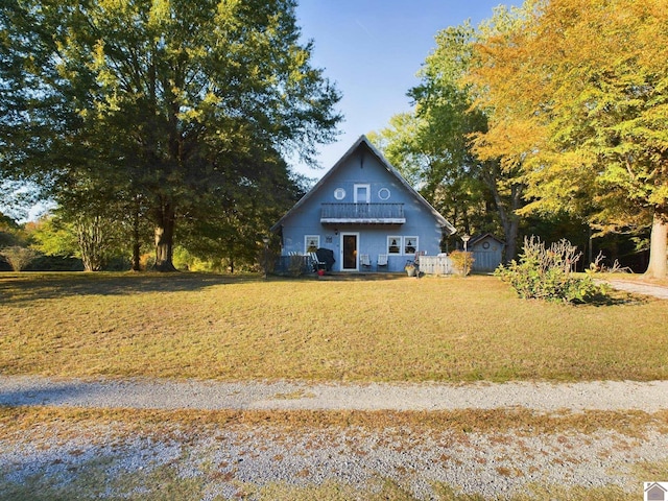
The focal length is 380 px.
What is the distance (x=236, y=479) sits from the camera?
3.08 meters

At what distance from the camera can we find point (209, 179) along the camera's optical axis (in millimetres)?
17859

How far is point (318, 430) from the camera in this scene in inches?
153

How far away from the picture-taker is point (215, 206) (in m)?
18.4

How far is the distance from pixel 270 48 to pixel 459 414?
18546 mm

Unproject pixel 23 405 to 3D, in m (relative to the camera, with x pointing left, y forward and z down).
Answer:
(3.69, 4.54, 1.84)

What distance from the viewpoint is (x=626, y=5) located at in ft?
38.2

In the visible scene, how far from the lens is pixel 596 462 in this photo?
334 centimetres

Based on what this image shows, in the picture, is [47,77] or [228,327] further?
[47,77]

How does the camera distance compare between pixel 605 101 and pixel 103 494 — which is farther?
pixel 605 101

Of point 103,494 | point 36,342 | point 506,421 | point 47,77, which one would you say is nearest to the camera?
point 103,494

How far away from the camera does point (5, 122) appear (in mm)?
14102

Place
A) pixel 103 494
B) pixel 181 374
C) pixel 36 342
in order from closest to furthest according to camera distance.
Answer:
pixel 103 494 < pixel 181 374 < pixel 36 342

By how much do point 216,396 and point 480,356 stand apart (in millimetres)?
4303

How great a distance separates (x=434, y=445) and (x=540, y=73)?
15.9 m

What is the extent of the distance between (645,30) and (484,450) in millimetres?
13509

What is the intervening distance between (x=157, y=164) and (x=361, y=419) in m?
17.6

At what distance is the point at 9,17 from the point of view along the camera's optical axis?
608 inches

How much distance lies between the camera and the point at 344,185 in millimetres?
22172

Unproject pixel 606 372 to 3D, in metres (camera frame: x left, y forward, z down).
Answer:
(-4.13, 5.78, 1.84)

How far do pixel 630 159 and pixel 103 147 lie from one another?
21497mm

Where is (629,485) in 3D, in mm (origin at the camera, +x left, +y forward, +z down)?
(-2352, 3035, 1870)

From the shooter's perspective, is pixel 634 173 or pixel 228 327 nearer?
pixel 228 327
